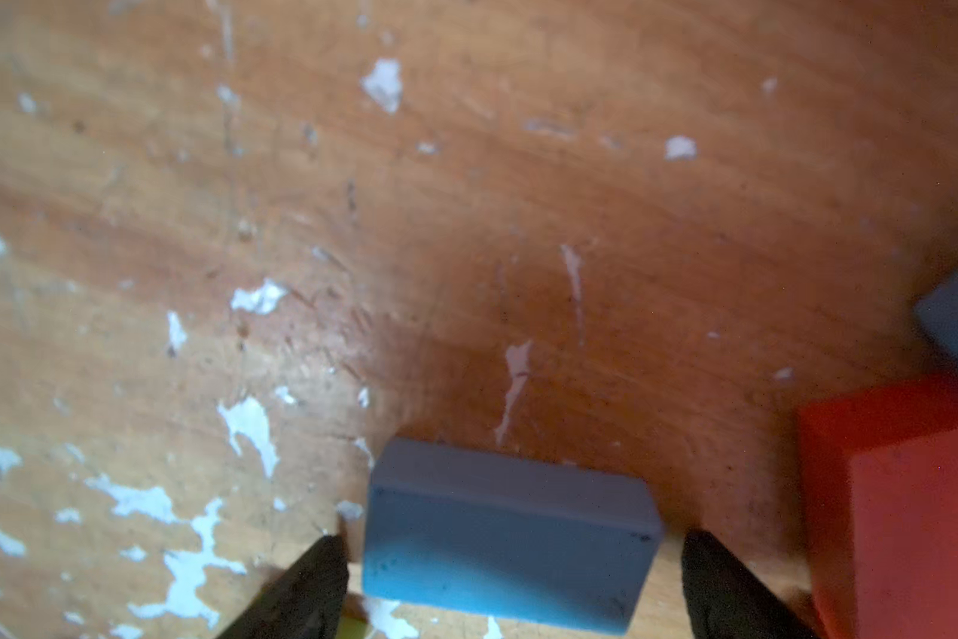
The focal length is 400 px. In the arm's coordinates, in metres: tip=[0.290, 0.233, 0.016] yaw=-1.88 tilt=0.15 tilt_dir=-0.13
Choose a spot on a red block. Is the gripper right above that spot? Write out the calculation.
Red block: pixel (906, 524)
Spot straight below the gripper: (519, 556)
Offset right in the image ≈ 0.071 m
Offset up in the image ≈ 0.023 m
Image right, in the arm's axes = (cos(yaw), sin(yaw)) = (cos(-1.88), sin(-1.88)) = (-0.304, -0.953)
Image up, in the arm's axes = (-sin(yaw), cos(yaw)) = (0.953, -0.304)
Move = offset right × image right + offset up × image up = 0.071 × (-0.304, -0.953) + 0.023 × (0.953, -0.304) = (0.000, -0.075) m
Target = tip + move = (0.290, 0.233) + (0.000, -0.075) = (0.290, 0.158) m
Length of the move = √(0.000² + (-0.075)²) = 0.075 m
Lined up (within 0.02 m)? 0.075 ≥ 0.02, so no
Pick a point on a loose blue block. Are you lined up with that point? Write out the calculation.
Loose blue block: pixel (507, 537)
Spot straight below the gripper: (519, 556)
Offset right in the image ≈ -0.002 m
Offset up in the image ≈ 0.016 m
Image right, in the arm's axes = (cos(yaw), sin(yaw)) = (cos(-1.88), sin(-1.88)) = (-0.304, -0.953)
Image up, in the arm's axes = (-sin(yaw), cos(yaw)) = (0.953, -0.304)
Move = offset right × image right + offset up × image up = -0.002 × (-0.304, -0.953) + 0.016 × (0.953, -0.304) = (0.016, -0.003) m
Target = tip + move = (0.290, 0.233) + (0.016, -0.003) = (0.306, 0.230) m
Length of the move = √(0.016² + (-0.003)²) = 0.016 m
Lined up (within 0.02 m)? 0.016 < 0.02, so yes
